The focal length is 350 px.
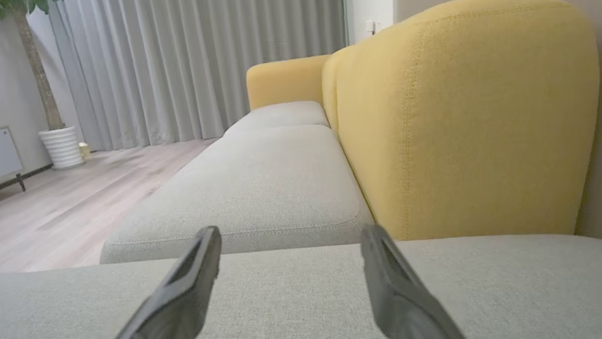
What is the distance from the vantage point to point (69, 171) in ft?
10.059

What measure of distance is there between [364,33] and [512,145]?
2.282m

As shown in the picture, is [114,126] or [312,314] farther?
[114,126]

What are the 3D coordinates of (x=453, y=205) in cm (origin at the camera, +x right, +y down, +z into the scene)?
(24.2, 5.9, 55.8)

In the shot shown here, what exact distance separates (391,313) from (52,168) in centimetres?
400.6

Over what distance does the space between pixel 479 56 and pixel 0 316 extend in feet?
2.293

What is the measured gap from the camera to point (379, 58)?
0.708 m

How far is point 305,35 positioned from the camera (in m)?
3.648

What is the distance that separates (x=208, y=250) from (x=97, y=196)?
2462 mm

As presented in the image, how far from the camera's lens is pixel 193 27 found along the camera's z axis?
361.9 cm

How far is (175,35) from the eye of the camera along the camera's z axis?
3640 mm

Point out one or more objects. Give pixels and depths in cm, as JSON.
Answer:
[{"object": "potted plant", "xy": [25, 10], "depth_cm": 296.8}]

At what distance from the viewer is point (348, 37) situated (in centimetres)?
339.0

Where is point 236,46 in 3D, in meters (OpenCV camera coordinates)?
(-0.667, -1.241, 3.677)

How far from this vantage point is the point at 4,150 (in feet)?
7.812

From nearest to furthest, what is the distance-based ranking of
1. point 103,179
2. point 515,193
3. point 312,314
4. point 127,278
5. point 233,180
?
point 312,314
point 127,278
point 515,193
point 233,180
point 103,179

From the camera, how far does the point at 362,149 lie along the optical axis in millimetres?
851

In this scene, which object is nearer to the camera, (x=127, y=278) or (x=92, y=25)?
(x=127, y=278)
